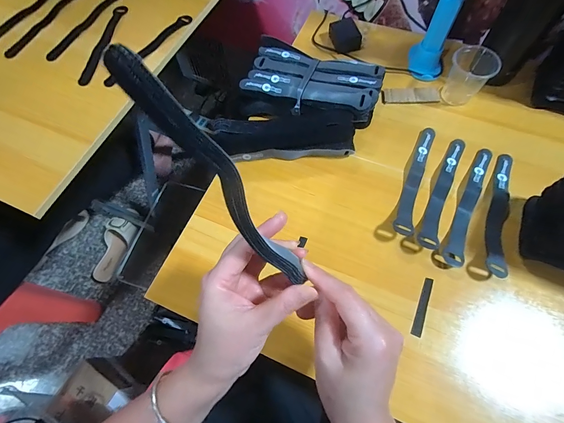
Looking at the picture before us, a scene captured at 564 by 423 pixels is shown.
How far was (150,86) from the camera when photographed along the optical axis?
0.148m

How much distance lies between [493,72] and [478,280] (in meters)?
0.320

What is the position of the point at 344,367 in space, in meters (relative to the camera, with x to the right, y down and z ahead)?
(0.044, 0.111, 0.217)

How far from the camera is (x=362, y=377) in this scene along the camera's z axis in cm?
21.1

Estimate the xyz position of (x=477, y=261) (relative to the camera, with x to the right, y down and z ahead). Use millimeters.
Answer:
(246, 62, 383)

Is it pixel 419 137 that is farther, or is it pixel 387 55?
pixel 387 55

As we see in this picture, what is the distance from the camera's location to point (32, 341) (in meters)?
0.876

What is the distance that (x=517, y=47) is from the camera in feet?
1.574

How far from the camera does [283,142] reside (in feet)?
1.482

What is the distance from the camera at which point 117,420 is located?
25.2 centimetres

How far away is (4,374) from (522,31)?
1.429 m

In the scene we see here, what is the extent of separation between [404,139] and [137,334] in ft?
2.787

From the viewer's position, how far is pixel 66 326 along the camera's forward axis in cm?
87.5

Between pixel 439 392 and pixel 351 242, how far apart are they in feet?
0.620

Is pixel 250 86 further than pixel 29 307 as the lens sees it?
No

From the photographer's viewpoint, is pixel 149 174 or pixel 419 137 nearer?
pixel 419 137

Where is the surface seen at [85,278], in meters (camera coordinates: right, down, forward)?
(-0.598, 0.204, 0.924)

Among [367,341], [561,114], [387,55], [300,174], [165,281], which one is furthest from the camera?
[387,55]

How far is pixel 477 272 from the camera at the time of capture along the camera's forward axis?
37.8 cm

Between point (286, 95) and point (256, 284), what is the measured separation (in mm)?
331

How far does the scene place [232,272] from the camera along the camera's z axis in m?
0.234

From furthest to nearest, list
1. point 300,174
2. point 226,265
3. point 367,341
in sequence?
1. point 300,174
2. point 226,265
3. point 367,341

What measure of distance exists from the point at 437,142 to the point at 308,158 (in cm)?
20.5
